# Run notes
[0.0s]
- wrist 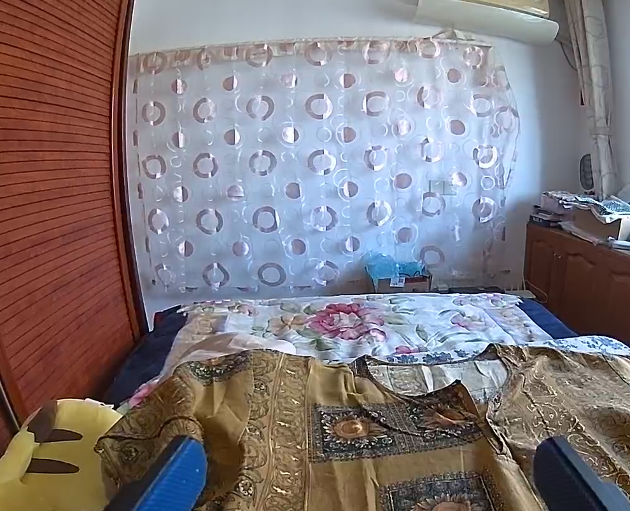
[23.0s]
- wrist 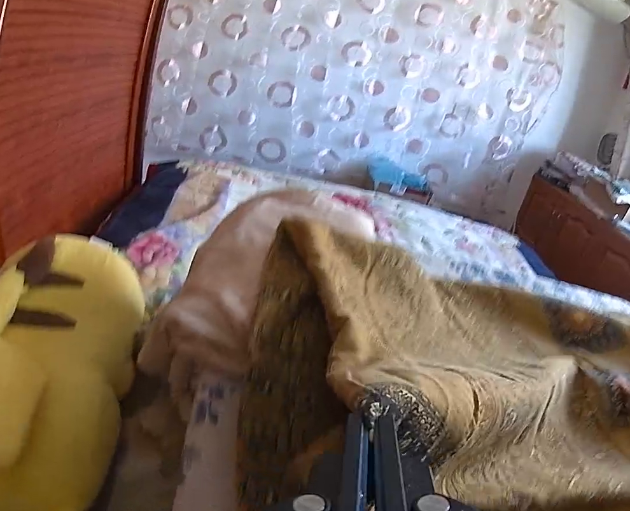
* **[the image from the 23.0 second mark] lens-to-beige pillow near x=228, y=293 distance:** 0.261 m.
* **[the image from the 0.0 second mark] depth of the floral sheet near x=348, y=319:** 1.311 m.
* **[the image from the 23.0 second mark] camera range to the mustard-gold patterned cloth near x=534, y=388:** 0.229 m.
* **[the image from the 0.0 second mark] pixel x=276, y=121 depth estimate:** 2.016 m.
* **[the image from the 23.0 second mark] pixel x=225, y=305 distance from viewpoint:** 0.249 m.
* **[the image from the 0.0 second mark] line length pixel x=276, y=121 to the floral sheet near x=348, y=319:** 1.221 m.
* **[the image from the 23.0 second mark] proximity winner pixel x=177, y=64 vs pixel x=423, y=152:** Pixel x=177, y=64.
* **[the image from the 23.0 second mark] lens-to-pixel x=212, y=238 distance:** 0.347 m.
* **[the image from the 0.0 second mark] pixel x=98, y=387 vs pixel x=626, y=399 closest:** Pixel x=626, y=399.
